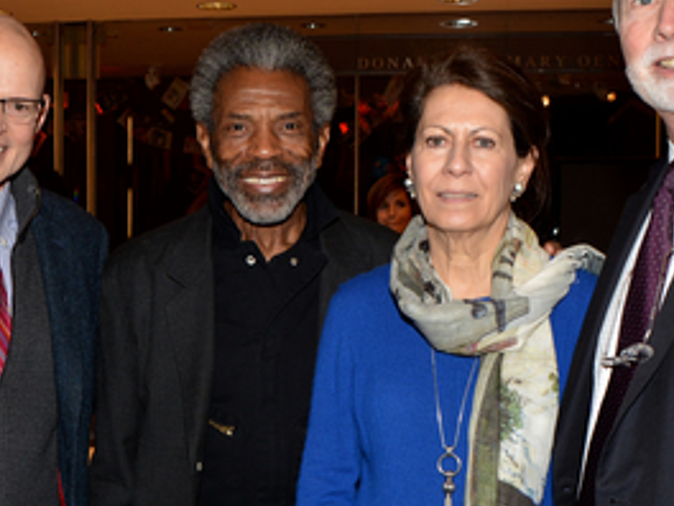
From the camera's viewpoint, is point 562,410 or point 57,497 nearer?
point 562,410

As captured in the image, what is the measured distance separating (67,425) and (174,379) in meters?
0.26

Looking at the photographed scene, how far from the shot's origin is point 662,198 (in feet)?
5.86

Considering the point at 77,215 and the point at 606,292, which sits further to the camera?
the point at 77,215

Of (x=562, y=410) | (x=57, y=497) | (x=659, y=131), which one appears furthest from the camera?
(x=659, y=131)

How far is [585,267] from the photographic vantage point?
2.05m

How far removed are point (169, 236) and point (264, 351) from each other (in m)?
0.36

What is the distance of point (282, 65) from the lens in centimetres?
236

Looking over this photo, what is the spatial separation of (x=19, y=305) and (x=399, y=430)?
2.94ft

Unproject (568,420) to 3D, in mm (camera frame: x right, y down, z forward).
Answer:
(381, 282, 1783)

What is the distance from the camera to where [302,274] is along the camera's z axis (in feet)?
7.59

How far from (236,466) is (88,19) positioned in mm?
8078

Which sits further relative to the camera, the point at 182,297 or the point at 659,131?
the point at 659,131

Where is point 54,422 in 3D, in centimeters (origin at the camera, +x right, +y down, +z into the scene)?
(-61, 37, 216)

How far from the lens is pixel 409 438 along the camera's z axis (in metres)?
1.89

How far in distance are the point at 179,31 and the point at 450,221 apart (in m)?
8.12

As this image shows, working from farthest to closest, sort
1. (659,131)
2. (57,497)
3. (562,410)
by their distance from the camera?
(659,131), (57,497), (562,410)

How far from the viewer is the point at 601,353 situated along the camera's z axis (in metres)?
1.79

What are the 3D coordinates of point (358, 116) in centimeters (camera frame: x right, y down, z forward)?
(18, -128, 975)

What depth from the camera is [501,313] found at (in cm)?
186

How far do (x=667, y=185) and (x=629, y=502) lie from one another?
54 centimetres

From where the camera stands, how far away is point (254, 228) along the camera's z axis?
2378 millimetres

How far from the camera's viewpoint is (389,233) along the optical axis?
241cm
